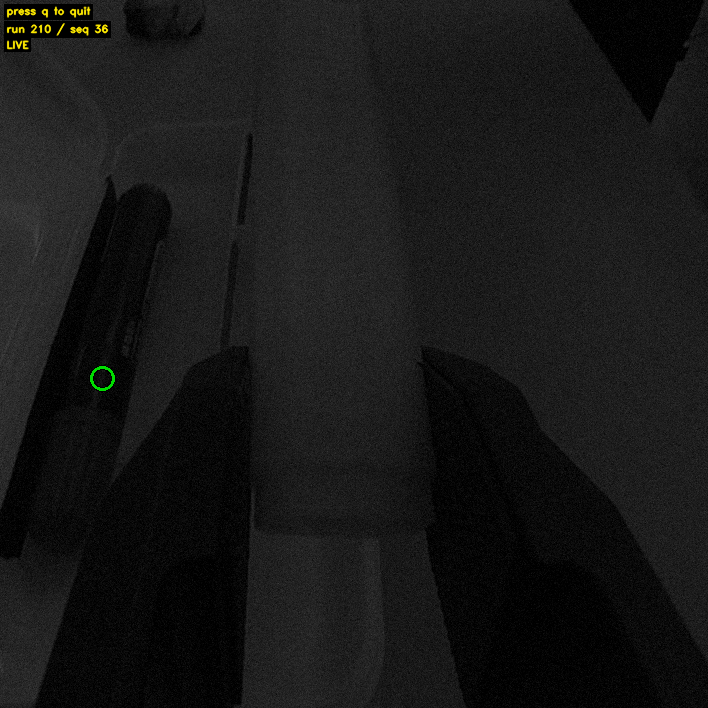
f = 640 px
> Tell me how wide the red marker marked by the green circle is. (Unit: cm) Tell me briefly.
About 1.8 cm, judging by the image.
